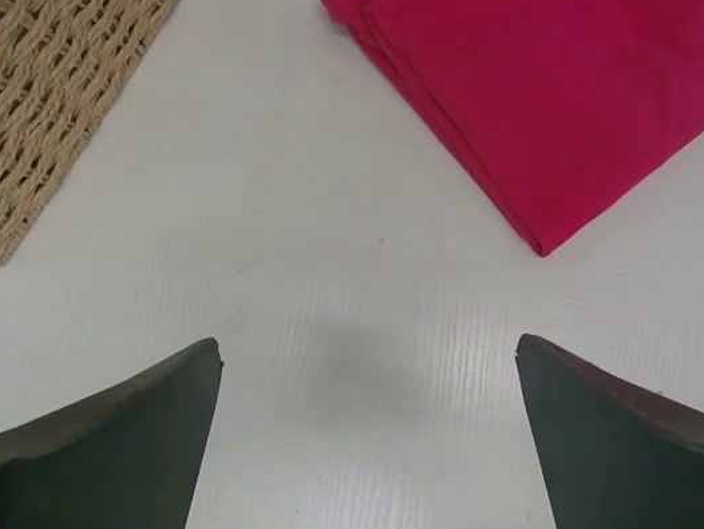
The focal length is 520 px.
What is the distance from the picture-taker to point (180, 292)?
1.169ft

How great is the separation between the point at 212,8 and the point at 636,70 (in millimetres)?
295

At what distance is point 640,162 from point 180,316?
32.2 centimetres

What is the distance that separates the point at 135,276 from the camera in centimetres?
35.9

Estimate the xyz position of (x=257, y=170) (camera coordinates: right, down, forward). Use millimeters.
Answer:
(-65, -64, 365)

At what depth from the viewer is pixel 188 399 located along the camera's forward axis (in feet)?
0.410

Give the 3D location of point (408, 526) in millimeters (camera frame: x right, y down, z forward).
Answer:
(37, 171, 331)

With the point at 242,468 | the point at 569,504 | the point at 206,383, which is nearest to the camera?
the point at 569,504

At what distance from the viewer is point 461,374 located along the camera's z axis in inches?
13.47

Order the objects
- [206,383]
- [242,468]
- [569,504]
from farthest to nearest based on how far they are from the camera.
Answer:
[242,468], [206,383], [569,504]

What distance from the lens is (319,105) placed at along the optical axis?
369 millimetres

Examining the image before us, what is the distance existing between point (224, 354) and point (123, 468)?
26.1 cm

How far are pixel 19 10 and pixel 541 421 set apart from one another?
311 millimetres

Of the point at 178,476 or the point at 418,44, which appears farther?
the point at 418,44

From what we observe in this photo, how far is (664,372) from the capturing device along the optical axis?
337 millimetres

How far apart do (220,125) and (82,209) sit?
0.364 ft

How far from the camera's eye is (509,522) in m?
0.329

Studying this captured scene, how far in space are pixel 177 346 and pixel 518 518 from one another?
25.3 cm

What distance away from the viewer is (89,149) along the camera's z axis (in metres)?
0.372

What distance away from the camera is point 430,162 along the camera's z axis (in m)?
0.361

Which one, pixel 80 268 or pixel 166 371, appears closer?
pixel 166 371

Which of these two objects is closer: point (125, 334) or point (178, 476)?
point (178, 476)

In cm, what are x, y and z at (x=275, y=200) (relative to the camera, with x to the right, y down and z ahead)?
(-5.2, -4.4, 36.2)
